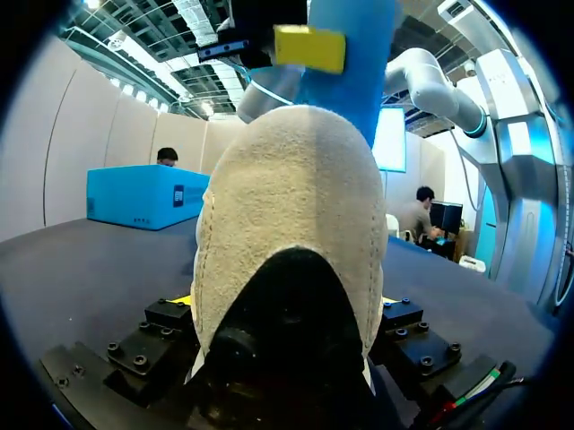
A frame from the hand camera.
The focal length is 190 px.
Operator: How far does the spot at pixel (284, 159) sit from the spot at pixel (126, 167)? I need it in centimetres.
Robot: 45 centimetres
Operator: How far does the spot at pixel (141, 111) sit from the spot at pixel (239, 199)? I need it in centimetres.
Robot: 251 centimetres
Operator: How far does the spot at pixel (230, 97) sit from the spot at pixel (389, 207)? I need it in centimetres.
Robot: 564 centimetres
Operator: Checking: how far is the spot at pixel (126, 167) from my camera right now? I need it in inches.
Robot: 12 inches
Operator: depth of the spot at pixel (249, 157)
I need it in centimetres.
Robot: 6 centimetres
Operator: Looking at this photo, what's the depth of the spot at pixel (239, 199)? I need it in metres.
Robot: 0.06 metres
